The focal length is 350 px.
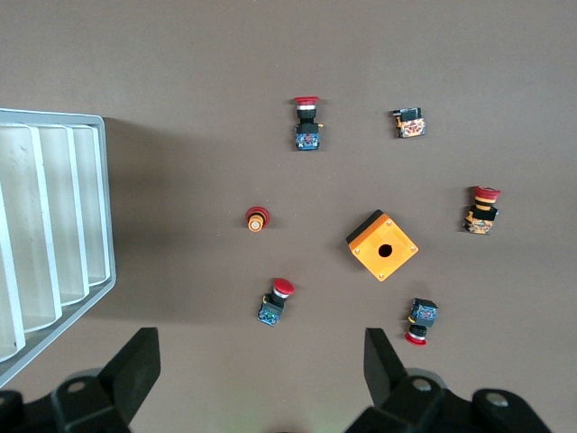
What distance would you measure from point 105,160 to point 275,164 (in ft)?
0.893

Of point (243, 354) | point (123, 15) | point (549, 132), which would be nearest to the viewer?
point (123, 15)

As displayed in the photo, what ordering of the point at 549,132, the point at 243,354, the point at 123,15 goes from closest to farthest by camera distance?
the point at 123,15
the point at 549,132
the point at 243,354

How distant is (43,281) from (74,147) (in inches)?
7.23

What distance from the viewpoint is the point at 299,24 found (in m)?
0.509

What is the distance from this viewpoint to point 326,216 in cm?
58.5

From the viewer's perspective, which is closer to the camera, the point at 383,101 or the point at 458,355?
the point at 383,101

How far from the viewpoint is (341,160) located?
1.840 feet

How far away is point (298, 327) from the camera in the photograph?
2.095ft

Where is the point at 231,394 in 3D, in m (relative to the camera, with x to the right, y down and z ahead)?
(-0.117, 0.339, 0.676)

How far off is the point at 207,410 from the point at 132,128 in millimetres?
545

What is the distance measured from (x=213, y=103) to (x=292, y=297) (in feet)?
1.151

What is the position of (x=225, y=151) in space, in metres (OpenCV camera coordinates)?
(-0.104, -0.110, 0.556)

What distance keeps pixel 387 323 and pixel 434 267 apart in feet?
0.435

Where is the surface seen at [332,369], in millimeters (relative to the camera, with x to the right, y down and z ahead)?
(78, 283, 663)

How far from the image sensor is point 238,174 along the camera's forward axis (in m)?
0.566

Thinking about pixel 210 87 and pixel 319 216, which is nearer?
pixel 210 87

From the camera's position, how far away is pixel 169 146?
553 millimetres

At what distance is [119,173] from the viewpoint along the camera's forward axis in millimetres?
564

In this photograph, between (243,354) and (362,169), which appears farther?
(243,354)

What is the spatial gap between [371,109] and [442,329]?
1.368 feet

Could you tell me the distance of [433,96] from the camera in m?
0.537

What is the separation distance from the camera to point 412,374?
0.114m
